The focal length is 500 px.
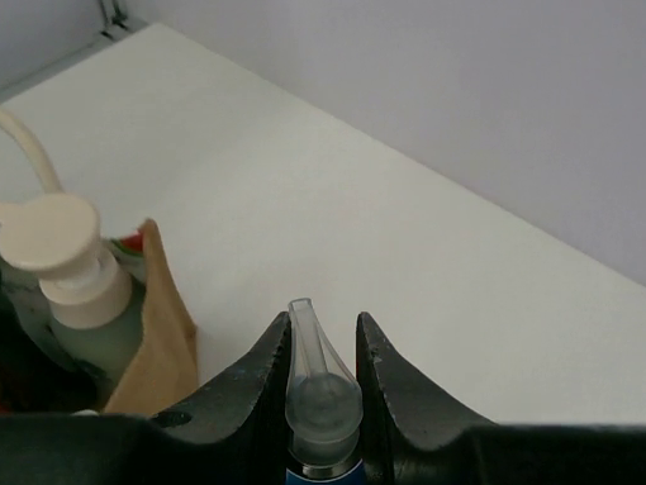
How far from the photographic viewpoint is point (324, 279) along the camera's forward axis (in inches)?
19.08

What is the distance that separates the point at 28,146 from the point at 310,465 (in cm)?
24.0

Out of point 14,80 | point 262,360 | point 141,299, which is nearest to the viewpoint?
point 262,360

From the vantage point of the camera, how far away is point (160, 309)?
31.2cm

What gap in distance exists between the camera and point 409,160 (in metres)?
0.59

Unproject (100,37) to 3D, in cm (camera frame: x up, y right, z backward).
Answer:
(30.6, -33.1, -75.2)

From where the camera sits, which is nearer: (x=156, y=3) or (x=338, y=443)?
(x=338, y=443)

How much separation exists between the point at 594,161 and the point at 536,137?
0.06 metres

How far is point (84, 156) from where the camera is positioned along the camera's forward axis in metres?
0.56

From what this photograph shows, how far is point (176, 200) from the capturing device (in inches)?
21.00

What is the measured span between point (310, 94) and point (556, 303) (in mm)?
378

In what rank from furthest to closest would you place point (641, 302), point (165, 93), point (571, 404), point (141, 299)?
point (165, 93) → point (641, 302) → point (571, 404) → point (141, 299)

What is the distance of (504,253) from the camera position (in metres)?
0.51

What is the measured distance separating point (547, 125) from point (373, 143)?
0.21 metres

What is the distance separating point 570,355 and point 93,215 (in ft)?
1.36

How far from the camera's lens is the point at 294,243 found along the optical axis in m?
0.51

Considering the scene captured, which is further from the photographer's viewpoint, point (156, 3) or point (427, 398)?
point (156, 3)

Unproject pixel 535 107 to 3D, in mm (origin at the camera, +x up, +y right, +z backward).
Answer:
(125, 195, -451)

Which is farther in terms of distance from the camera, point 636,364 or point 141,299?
point 636,364

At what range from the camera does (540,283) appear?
0.49 metres

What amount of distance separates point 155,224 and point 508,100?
1.114 feet

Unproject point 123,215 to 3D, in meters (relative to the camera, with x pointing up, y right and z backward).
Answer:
(0.027, -0.205, -0.517)

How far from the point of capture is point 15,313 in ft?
1.01
